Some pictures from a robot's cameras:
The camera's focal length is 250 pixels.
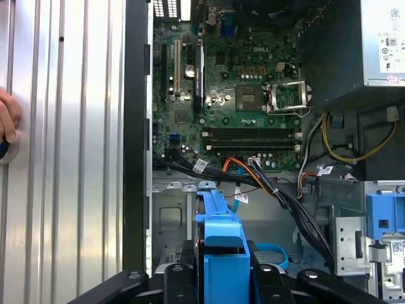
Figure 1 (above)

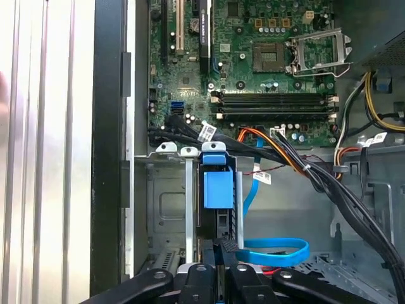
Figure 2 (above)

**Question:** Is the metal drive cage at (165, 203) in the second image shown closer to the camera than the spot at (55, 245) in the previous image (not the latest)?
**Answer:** yep

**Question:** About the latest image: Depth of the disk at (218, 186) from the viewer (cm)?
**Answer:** 18.0

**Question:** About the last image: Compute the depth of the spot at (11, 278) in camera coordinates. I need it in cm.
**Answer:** 32.8

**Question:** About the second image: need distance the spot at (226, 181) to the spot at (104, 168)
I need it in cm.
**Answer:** 8.4

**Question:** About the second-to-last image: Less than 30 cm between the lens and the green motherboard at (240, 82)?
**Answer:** nope

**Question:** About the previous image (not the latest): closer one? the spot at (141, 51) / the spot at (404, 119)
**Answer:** spot at (141, 51)

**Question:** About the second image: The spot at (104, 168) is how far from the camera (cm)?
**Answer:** 16.4

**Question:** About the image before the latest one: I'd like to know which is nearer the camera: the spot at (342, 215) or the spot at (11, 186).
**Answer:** spot at (342, 215)

